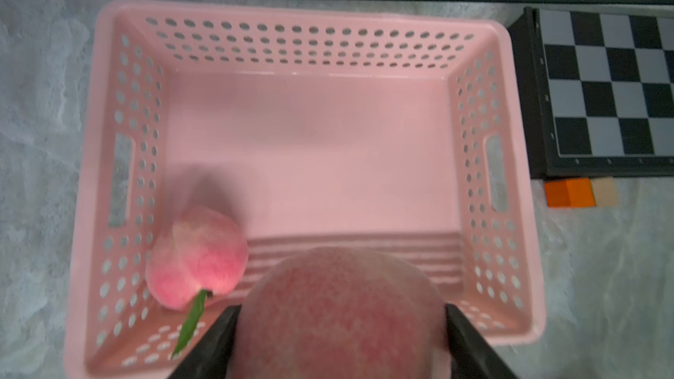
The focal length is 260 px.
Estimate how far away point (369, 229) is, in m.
0.278
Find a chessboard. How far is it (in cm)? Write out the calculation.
Location: (616, 79)
Edges: (611, 14), (611, 174)
Size in the image = 174 - 14 = 160 px
Actual size: about 18.2 cm
Distance from the camera = focal length * actual size / size in the image = 260 * 18.2 / 160 = 29.6 cm
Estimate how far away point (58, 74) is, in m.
0.267
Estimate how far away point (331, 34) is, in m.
0.243
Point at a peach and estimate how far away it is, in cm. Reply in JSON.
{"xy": [340, 326], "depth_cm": 7.0}
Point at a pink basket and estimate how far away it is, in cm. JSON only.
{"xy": [323, 123], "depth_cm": 29.2}
